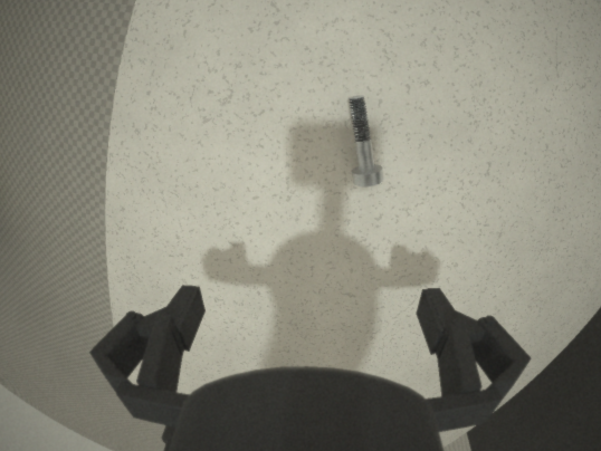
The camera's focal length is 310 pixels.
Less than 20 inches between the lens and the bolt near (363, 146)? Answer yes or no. Yes.
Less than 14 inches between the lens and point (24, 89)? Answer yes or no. No.
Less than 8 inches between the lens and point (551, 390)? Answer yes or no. No.
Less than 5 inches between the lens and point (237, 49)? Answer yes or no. No.
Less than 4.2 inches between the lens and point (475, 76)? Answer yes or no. No.
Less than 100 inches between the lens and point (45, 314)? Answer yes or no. Yes.
